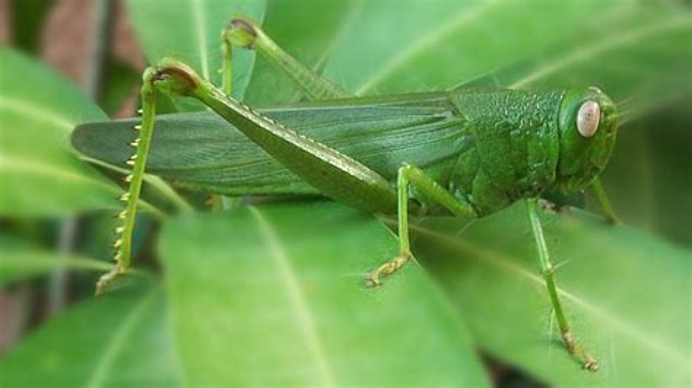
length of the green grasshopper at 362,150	7.0 cm
